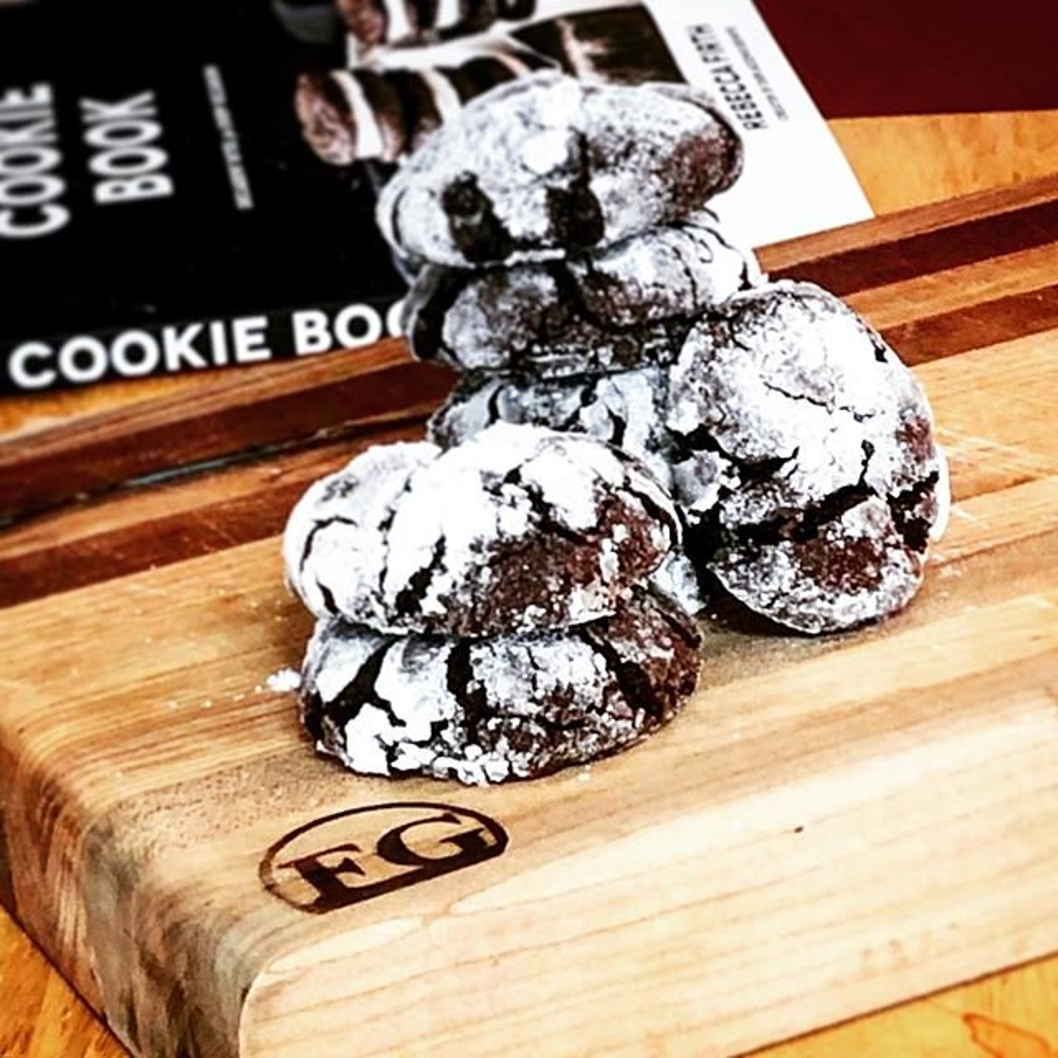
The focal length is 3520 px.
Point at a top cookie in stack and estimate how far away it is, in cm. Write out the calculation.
Pixel: (557, 172)
Edge pixels: (379, 212), (733, 133)
Size in the image = sqrt((733 - 379)^2 + (212 - 133)^2) = 363 px
Real size ≈ 5.8 cm
Depth = focal length * real size / size in the image = 3520 * 5.8 / 363 = 56.2 cm
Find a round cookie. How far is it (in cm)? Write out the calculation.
Pixel: (496, 693)
Edge pixels: (305, 713), (695, 673)
Size in the image = sqrt((695 - 305)^2 + (713 - 673)^2) = 392 px
Real size ≈ 5.9 cm
Depth = focal length * real size / size in the image = 3520 * 5.9 / 392 = 53.0 cm
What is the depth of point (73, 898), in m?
0.549
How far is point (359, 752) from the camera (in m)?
0.532
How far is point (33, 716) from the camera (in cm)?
57.6
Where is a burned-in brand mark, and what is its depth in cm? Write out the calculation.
Pixel: (376, 852)
Edge pixels: (263, 878), (501, 829)
Size in the image = sqrt((501 - 263)^2 + (878 - 829)^2) = 243 px
Real size ≈ 3.5 cm
Depth = focal length * real size / size in the image = 3520 * 3.5 / 243 = 50.7 cm
